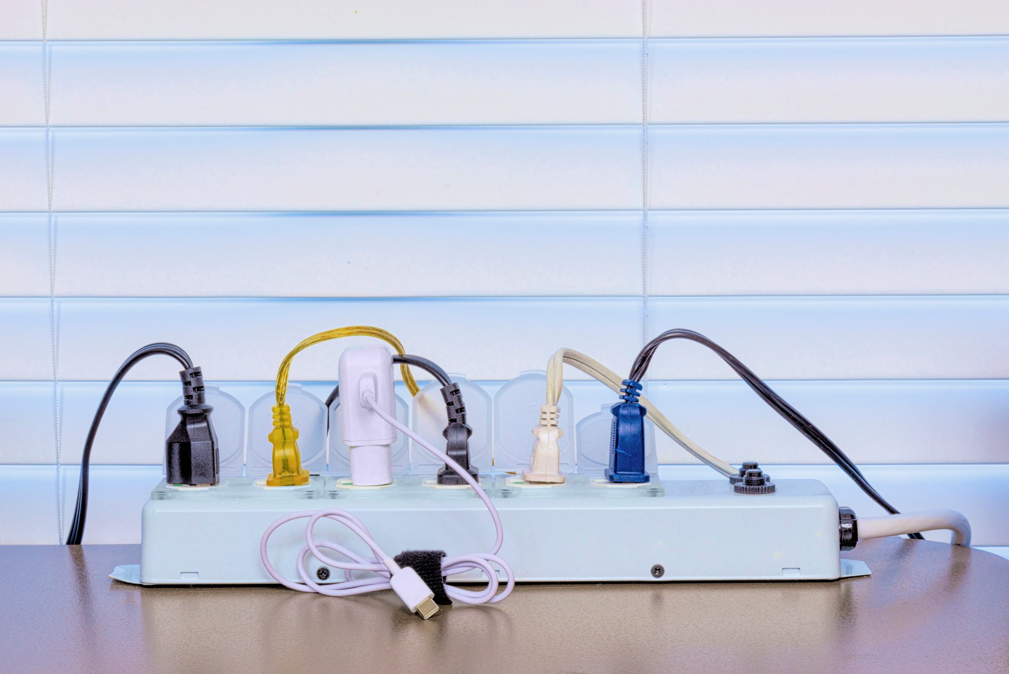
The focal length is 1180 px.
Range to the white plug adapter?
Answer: Maybe 590 millimetres.
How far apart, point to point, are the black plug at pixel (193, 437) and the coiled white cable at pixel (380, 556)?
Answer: Estimated: 130 millimetres.
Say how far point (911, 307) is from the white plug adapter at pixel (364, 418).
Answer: I'd say 426 millimetres.
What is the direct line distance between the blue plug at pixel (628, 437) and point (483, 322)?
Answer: About 232 millimetres, straight-line.
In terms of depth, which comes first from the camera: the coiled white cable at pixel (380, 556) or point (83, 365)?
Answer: The coiled white cable at pixel (380, 556) is in front.
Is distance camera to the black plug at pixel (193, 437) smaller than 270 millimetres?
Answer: No.
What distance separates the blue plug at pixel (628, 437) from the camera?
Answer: Roughly 606 millimetres.
